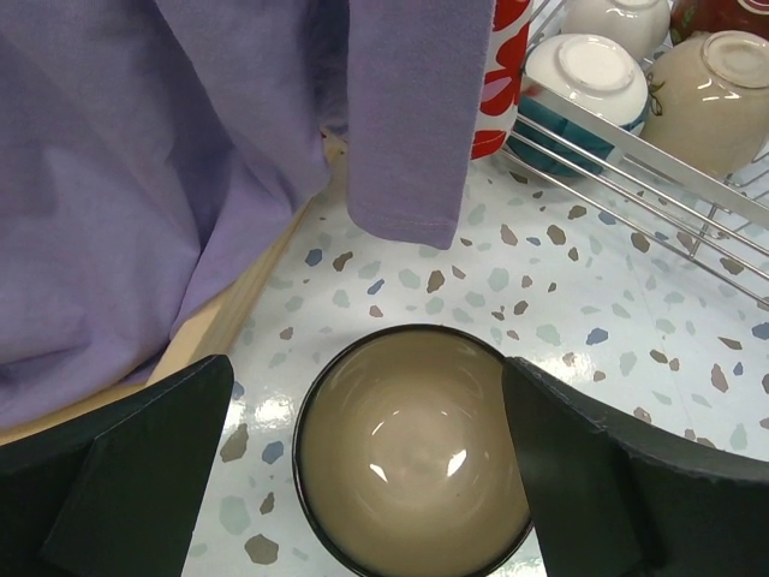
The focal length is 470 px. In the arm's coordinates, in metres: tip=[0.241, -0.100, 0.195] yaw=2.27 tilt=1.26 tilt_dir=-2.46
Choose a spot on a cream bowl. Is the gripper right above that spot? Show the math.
Cream bowl: pixel (410, 487)
Going straight down, the gripper lands at: (366, 425)
Offset right in the image ≈ 0.025 m
Offset up in the image ≈ -0.031 m
Image right, in the arm's axes = (cos(yaw), sin(yaw)) = (cos(2.27), sin(2.27)) = (-0.644, 0.765)
Image up, in the arm's axes = (-sin(yaw), cos(yaw)) = (-0.765, -0.644)
Move = offset right × image right + offset up × image up = 0.025 × (-0.644, 0.765) + (-0.031) × (-0.765, -0.644) = (0.008, 0.039) m
Goal = tip + move = (0.241, -0.100) + (0.008, 0.039) = (0.249, -0.061) m
Distance to move = √(0.008² + 0.039²) = 0.040 m
Lined up (within 0.02 m)? 0.040 ≥ 0.02, so no
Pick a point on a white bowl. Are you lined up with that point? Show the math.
White bowl: pixel (637, 24)
Going straight down, the gripper lands at: (366, 425)
Offset right in the image ≈ 0.230 m
Offset up in the image ≈ 0.339 m
Image right, in the arm's axes = (cos(yaw), sin(yaw)) = (cos(2.27), sin(2.27)) = (-0.644, 0.765)
Image up, in the arm's axes = (-sin(yaw), cos(yaw)) = (-0.765, -0.644)
Move = offset right × image right + offset up × image up = 0.230 × (-0.644, 0.765) + 0.339 × (-0.765, -0.644) = (-0.407, -0.042) m
Goal = tip + move = (0.241, -0.100) + (-0.407, -0.042) = (-0.166, -0.142) m
Distance to move = √((-0.407)² + (-0.042)²) = 0.409 m
Lined up (within 0.02 m)? 0.409 ≥ 0.02, so no
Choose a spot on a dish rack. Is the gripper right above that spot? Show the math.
Dish rack: pixel (727, 255)
Going straight down, the gripper lands at: (366, 425)
Offset right in the image ≈ 0.271 m
Offset up in the image ≈ 0.129 m
Image right, in the arm's axes = (cos(yaw), sin(yaw)) = (cos(2.27), sin(2.27)) = (-0.644, 0.765)
Image up, in the arm's axes = (-sin(yaw), cos(yaw)) = (-0.765, -0.644)
Move = offset right × image right + offset up × image up = 0.271 × (-0.644, 0.765) + 0.129 × (-0.765, -0.644) = (-0.273, 0.124) m
Goal = tip + move = (0.241, -0.100) + (-0.273, 0.124) = (-0.032, 0.024) m
Distance to move = √((-0.273)² + 0.124²) = 0.300 m
Lined up (within 0.02 m)? 0.300 ≥ 0.02, so no
